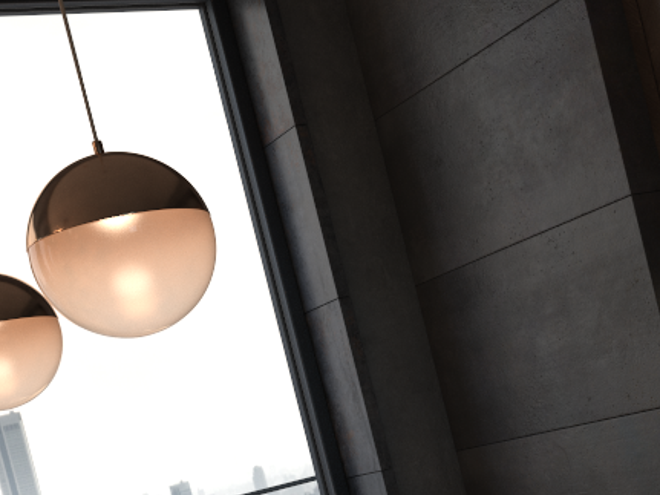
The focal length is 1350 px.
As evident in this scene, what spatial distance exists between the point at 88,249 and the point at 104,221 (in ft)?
0.13

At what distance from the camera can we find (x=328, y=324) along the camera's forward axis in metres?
4.72

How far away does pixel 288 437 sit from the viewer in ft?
15.6

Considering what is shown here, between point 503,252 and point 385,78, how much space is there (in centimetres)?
82

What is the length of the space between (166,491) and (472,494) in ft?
3.47

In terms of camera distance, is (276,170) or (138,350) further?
(276,170)

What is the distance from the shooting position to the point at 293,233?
191 inches

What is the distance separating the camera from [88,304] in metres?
1.74

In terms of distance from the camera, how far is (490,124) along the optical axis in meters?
4.32

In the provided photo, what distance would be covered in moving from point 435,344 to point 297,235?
1.99ft

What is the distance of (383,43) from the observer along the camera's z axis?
4.79 metres

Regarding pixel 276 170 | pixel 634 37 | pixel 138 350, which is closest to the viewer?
pixel 634 37

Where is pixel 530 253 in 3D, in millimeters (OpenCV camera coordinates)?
(624, 16, 4224)

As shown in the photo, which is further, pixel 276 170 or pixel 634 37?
pixel 276 170

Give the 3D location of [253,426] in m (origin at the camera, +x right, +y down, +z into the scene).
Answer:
(-0.27, 0.62, 4.70)

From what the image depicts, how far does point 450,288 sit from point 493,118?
63 cm

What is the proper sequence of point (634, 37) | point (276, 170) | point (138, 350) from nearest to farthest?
point (634, 37)
point (138, 350)
point (276, 170)

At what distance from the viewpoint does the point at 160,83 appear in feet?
16.0

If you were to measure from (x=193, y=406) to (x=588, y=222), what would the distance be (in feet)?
4.95

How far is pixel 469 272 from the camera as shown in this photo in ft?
14.8

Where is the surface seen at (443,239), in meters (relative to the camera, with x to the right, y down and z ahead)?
(0.38, -0.03, 4.63)

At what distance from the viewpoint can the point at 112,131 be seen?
4737mm
